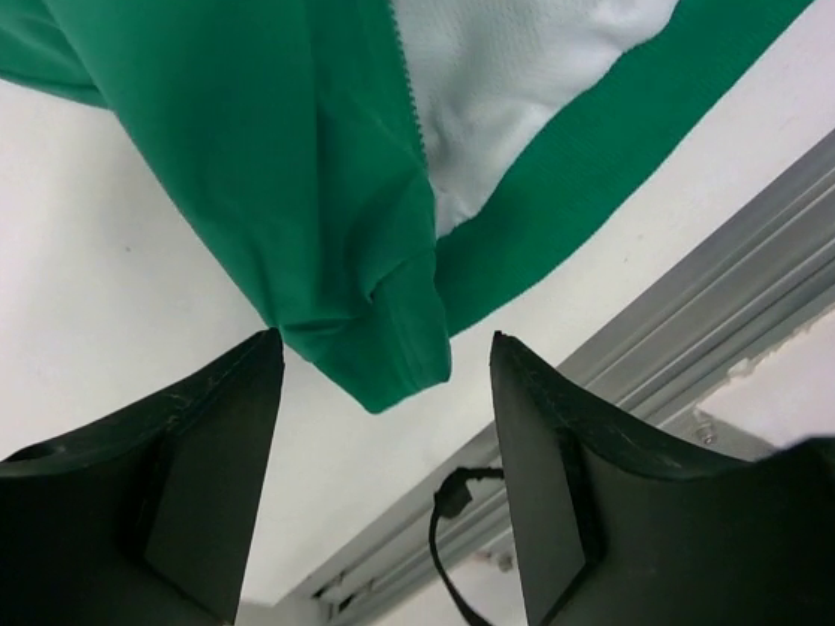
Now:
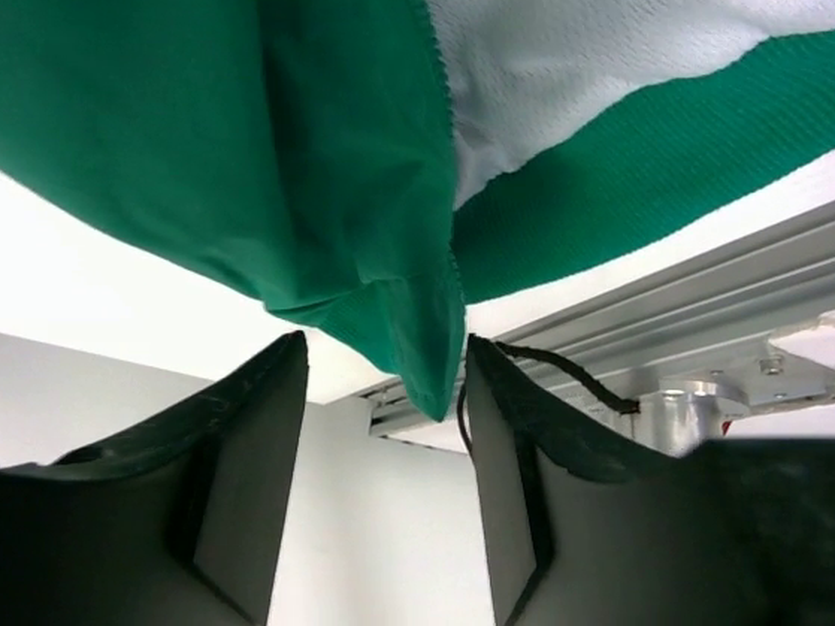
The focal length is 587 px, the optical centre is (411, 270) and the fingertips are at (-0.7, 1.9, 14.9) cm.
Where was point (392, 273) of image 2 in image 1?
[398, 258]
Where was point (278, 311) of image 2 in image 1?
[288, 326]
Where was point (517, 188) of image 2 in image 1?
[478, 226]
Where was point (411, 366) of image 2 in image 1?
[417, 338]
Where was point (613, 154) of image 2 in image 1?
[544, 171]
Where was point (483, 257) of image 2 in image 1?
[457, 292]
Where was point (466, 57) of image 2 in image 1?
[436, 115]
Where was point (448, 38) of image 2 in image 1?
[424, 99]
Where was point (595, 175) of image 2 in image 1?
[535, 192]
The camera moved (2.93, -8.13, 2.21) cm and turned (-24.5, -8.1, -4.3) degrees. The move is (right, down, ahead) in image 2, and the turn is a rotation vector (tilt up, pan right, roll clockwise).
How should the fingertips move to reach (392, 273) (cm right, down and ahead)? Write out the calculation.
Same point in image 1: (398, 258)
Lens distortion: small
Without the rotation = (398, 258) rotated by (24.5, 8.1, 4.3) degrees = (497, -11)
Shift in y = -11 - 273 = -284 px
Pixels from centre = -11 - 270 = -281 px
Depth = (focal length * move down - pixels from centre * move ahead) / shift = (587 * (-8.13) - (-281) * 2.21) / (-284) = (-4772.31 - (-621.01)) / (-284) = -4151.3 / (-284) = 14.6 cm
Right of the camera = (x - centre x) * depth / focal length = (392 - 411) * 14.6 / 587 = -0.5 cm
Down from the camera = (y - centre y) * depth / focal length = (273 - 270) * 14.6 / 587 = 0.1 cm
From the fingertips = (right, down, depth) - fingertips = (-0.5, 0.1, 14.6) - (-0.7, 1.9, 14.9) = (0.2, -1.8, -0.3) cm
Between the fingers? maybe
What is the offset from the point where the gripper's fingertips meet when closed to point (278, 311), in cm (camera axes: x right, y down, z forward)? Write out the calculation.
Same point in image 1: (288, 326)
Lens distortion: small
Without the rotation = (288, 326) rotated by (24.5, 8.1, 4.3) degrees = (375, 62)
Shift in y = 62 - 311 = -249 px
Pixels from centre = 62 - 270 = -208 px
Depth = (focal length * move down - pixels from centre * move ahead) / shift = (587 * (-8.13) - (-208) * 2.21) / (-249) = (-4772.31 - (-459.68)) / (-249) = -4312.63 / (-249) = 17.3 cm
Right of the camera = (x - centre x) * depth / focal length = (278 - 411) * 17.3 / 587 = -3.9 cm
Down from the camera = (y - centre y) * depth / focal length = (311 - 270) * 17.3 / 587 = 1.2 cm
From the fingertips = (right, down, depth) - fingertips = (-3.9, 1.2, 17.3) - (-0.7, 1.9, 14.9) = (-3.2, -0.7, 2.4) cm
Between the fingers? no
